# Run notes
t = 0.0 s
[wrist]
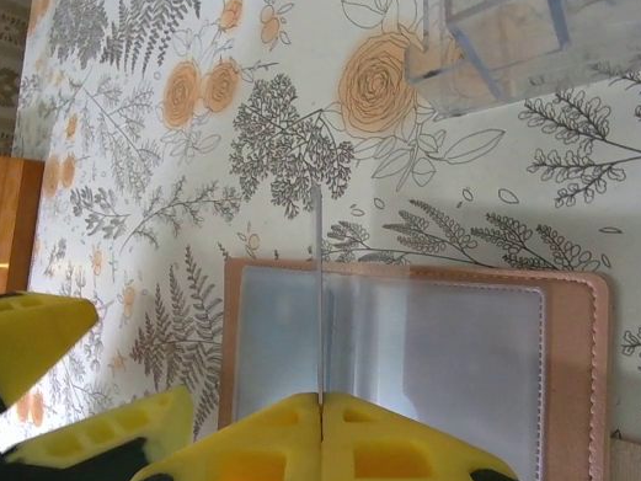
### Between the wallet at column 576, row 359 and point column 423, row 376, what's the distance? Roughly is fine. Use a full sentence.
The wallet at column 576, row 359 and point column 423, row 376 sit about 47 millimetres from each other.

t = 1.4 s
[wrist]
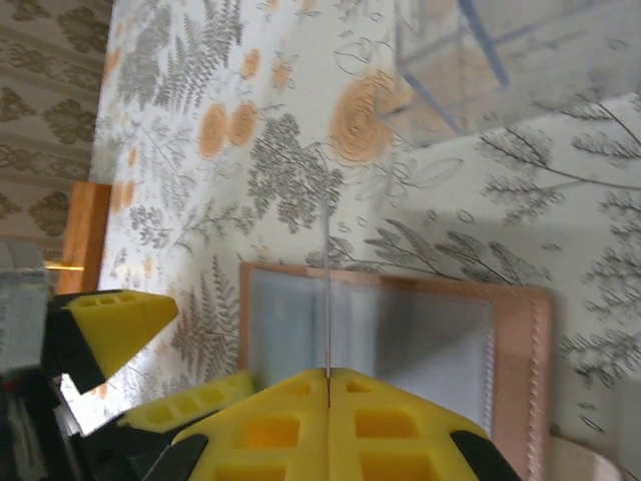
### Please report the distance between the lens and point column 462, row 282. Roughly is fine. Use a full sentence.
The z-distance from the camera to point column 462, row 282 is 135 millimetres.

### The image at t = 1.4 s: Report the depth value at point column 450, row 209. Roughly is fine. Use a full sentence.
The camera is separated from point column 450, row 209 by 141 millimetres.

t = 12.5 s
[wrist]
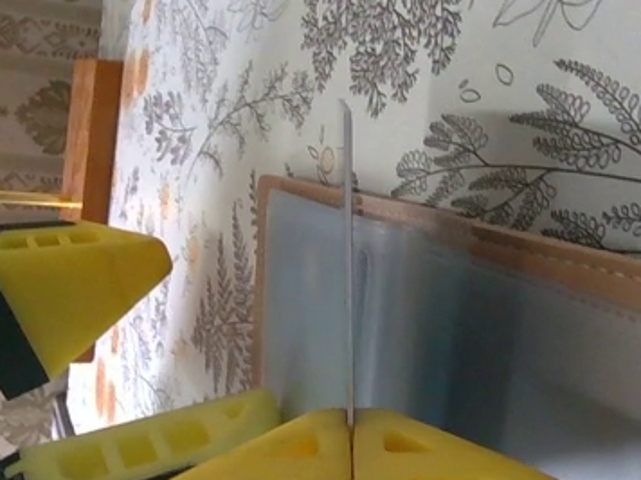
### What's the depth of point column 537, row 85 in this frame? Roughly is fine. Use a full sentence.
From where the picture was taken, point column 537, row 85 is about 119 millimetres away.

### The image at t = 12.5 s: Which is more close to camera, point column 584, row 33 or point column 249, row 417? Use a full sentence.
Looking at point column 584, row 33 and point column 249, row 417, the camera sits closer to point column 584, row 33.

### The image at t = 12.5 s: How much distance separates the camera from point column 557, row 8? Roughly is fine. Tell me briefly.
The scene depth at point column 557, row 8 is 116 millimetres.

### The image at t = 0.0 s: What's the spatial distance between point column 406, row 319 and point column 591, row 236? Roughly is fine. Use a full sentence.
The vector from point column 406, row 319 to point column 591, row 236 has a length of 63 millimetres.

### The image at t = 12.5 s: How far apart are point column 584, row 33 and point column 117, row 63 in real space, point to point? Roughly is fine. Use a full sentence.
The distance of point column 584, row 33 from point column 117, row 63 is about 414 millimetres.

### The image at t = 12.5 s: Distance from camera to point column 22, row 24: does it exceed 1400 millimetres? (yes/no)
no

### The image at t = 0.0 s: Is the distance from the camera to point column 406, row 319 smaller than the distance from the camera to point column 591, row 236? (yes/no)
no

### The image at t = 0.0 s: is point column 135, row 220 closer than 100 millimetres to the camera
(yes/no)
no

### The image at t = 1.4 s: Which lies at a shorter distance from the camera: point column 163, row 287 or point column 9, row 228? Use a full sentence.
Between point column 163, row 287 and point column 9, row 228, the lens is nearest to point column 163, row 287.

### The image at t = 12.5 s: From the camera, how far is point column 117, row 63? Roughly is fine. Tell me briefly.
The depth of point column 117, row 63 is 473 millimetres.

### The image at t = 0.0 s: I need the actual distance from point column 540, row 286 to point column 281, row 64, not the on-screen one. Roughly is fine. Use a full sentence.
As the crow flies, point column 540, row 286 to point column 281, row 64 is 150 millimetres.

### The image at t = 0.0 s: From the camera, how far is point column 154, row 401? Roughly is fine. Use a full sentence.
Along the camera's viewing axis, point column 154, row 401 is 179 millimetres out.

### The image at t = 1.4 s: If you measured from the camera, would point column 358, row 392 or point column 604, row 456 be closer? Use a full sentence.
From the camera's viewpoint, the closer of point column 358, row 392 and point column 604, row 456 is point column 358, row 392.

